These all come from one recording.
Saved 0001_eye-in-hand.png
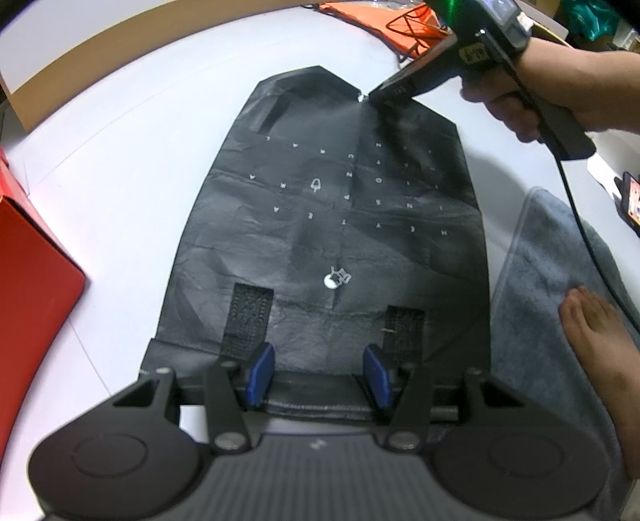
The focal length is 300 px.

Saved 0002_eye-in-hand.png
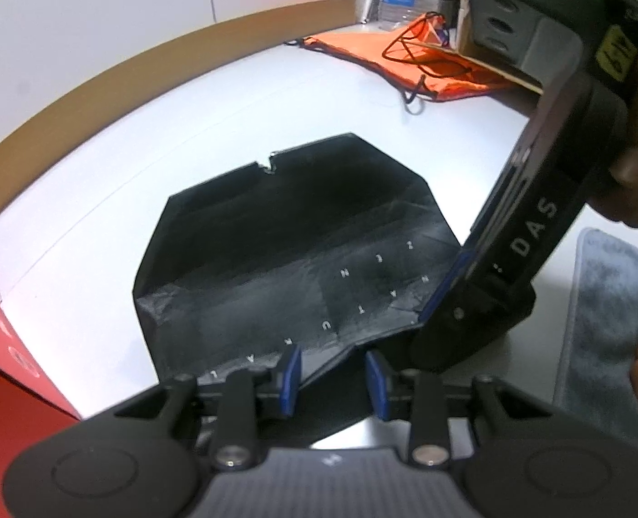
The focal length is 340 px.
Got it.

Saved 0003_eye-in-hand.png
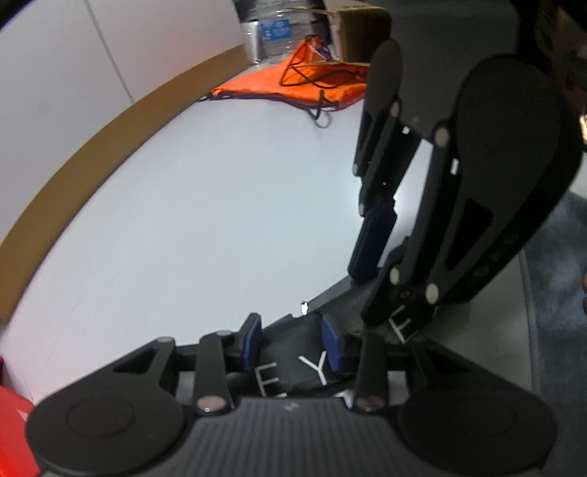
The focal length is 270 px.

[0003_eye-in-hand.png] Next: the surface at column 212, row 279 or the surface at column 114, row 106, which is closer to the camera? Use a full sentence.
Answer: Of the surface at column 212, row 279 and the surface at column 114, row 106, the shallower in depth is the surface at column 212, row 279.
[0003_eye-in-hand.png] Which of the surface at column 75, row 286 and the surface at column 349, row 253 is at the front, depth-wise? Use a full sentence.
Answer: For the surface at column 75, row 286 versus the surface at column 349, row 253, closer to the camera is the surface at column 349, row 253.
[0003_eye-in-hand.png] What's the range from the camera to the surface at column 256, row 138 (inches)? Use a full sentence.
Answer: The z-distance from the camera to the surface at column 256, row 138 is 15.1 in.
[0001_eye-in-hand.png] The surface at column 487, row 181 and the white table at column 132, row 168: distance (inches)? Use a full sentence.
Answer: The vector from the surface at column 487, row 181 to the white table at column 132, row 168 has a length of 14.3 in.
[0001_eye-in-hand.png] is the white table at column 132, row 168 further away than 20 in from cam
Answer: No.
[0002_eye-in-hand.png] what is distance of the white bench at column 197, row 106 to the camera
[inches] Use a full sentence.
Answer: The white bench at column 197, row 106 is at a depth of 17.8 in.
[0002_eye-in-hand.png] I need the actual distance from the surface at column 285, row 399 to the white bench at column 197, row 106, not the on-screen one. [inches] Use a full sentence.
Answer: The vector from the surface at column 285, row 399 to the white bench at column 197, row 106 has a length of 19.1 in.
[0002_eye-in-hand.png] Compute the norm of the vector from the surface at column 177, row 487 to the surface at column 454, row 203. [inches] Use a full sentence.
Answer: The surface at column 177, row 487 and the surface at column 454, row 203 sit about 11.3 in from each other.
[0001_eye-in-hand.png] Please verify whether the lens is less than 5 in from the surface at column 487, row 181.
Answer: No.
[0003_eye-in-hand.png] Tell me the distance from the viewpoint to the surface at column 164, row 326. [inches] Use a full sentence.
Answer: Looking through the camera, the surface at column 164, row 326 is about 8.5 in away.
